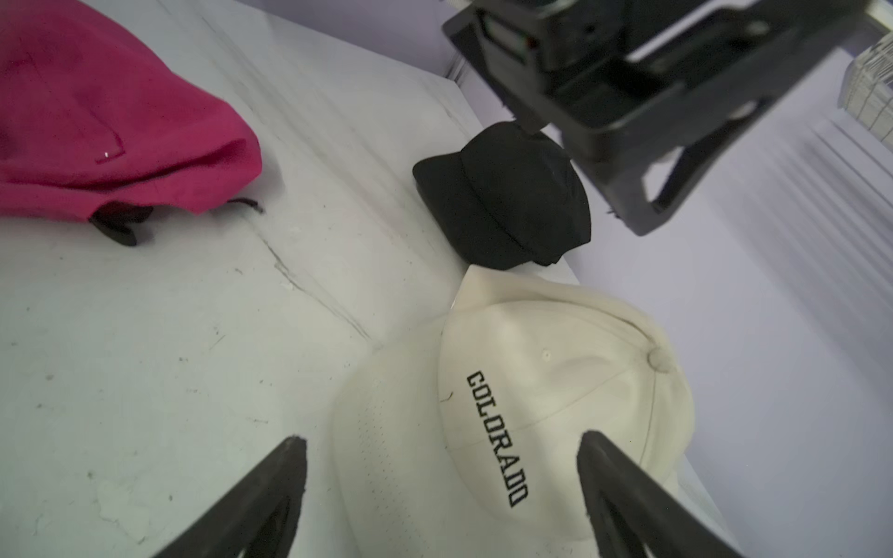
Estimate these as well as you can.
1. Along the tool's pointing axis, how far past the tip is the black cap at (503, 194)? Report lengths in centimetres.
32.5 cm.
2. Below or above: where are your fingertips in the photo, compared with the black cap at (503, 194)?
Below.
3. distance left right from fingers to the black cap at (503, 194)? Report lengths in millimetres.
74 mm right.
